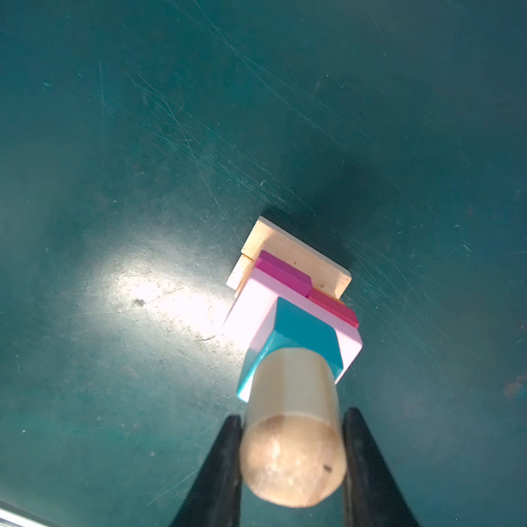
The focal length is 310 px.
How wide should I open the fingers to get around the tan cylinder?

That'd be about 2.6 centimeters.

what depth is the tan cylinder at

Depth: 7.8 centimeters.

